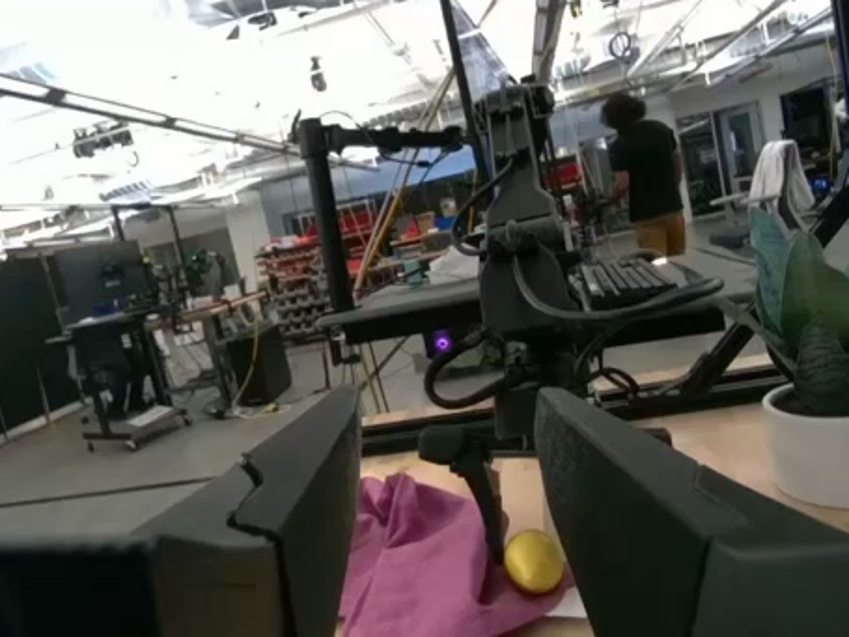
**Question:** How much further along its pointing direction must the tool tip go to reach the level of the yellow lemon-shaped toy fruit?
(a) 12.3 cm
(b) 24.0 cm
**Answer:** b

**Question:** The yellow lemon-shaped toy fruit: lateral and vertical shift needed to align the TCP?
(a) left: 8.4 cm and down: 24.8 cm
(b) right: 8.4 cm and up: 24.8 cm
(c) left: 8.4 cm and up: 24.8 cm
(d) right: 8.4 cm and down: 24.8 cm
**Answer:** d

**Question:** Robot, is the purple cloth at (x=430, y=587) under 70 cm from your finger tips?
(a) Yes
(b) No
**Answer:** a

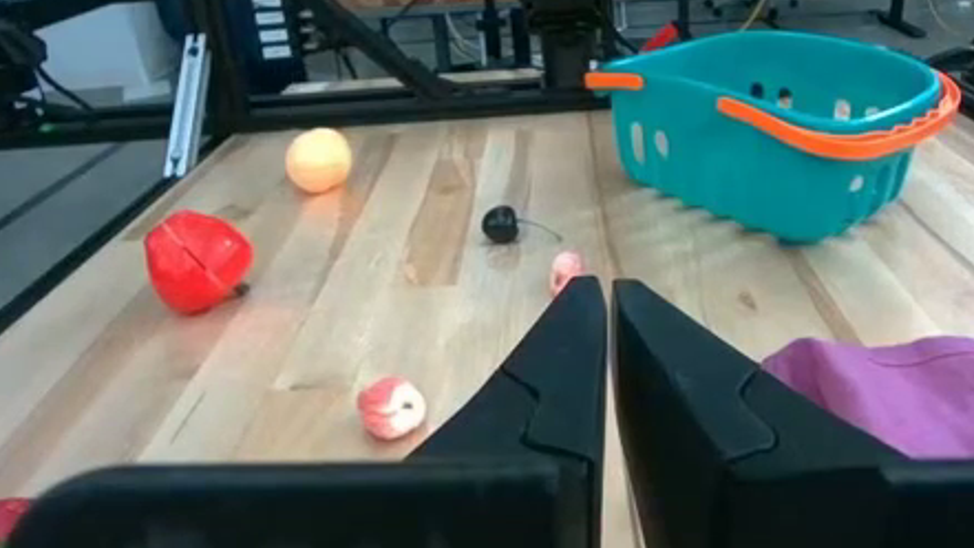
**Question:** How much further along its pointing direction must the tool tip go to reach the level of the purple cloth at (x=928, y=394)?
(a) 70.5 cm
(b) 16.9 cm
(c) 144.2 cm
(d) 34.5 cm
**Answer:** b

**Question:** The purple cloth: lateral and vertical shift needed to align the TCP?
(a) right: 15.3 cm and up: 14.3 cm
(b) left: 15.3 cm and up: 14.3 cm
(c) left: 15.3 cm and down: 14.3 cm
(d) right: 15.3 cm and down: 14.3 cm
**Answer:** d

